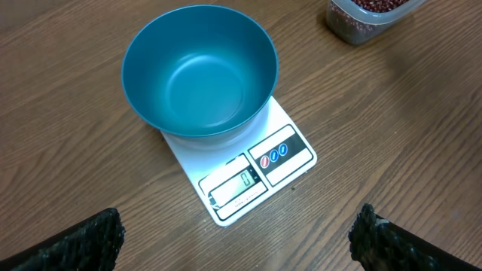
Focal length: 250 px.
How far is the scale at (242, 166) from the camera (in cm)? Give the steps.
True span ≈ 15.1 cm
Edges: (191, 182), (290, 119)
Span in pixels = sqrt((290 - 191)^2 + (182 - 119)^2) = 117 px
Depth = focal length * true span / span in pixels = 250 * 15.1 / 117 = 32.3 cm
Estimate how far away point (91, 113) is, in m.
0.353
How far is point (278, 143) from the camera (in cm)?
31.6
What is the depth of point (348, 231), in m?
0.296
